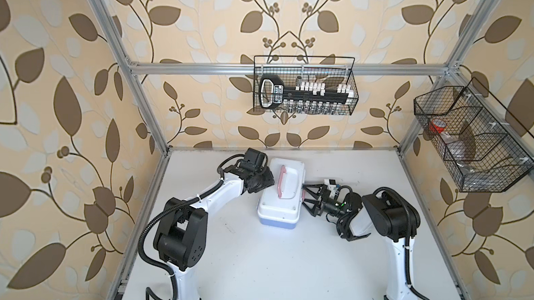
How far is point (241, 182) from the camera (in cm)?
66.2
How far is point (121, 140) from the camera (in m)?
0.919
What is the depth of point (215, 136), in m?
1.211
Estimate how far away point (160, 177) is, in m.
1.157
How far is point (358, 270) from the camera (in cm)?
88.4
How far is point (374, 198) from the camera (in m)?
0.672
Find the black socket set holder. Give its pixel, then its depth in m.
(303, 97), 0.851 m
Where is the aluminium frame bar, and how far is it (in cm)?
(246, 70), 91.4 cm
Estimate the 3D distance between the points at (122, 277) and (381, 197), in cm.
91.0
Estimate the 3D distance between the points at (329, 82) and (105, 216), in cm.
93.9
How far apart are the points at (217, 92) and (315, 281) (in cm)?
81.0
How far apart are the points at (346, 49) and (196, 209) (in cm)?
77.4
